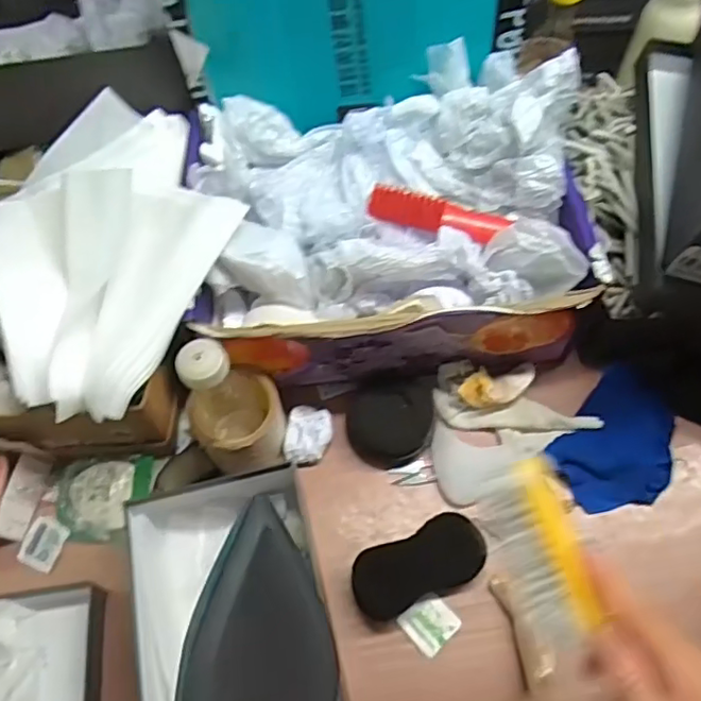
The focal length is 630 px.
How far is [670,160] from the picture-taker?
0.595 meters

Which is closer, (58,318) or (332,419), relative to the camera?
(58,318)

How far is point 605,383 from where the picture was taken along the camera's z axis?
0.682 m

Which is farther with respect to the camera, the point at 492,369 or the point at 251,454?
the point at 492,369

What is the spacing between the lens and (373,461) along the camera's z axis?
2.179 ft

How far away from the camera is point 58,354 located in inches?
22.13

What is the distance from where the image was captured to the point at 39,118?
28.71 inches

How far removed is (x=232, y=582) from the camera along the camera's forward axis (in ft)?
1.014

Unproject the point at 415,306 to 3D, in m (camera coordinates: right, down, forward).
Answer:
(0.061, -0.041, 0.589)

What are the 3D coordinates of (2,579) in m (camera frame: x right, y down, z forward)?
(-0.338, 0.222, 0.614)

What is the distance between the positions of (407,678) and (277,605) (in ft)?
1.048

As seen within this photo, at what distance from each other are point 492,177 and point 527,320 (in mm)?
155

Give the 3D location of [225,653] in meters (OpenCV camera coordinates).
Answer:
(-0.057, 0.138, 0.288)

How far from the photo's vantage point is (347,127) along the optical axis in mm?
659

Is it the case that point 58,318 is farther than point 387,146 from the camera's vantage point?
No

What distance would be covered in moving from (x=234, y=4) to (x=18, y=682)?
0.662 m

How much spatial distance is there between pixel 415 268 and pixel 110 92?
0.393 m

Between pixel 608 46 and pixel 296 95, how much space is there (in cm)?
43.5

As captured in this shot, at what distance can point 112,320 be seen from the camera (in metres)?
0.599

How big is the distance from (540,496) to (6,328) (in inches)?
18.41

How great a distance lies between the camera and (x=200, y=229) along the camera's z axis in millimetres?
610
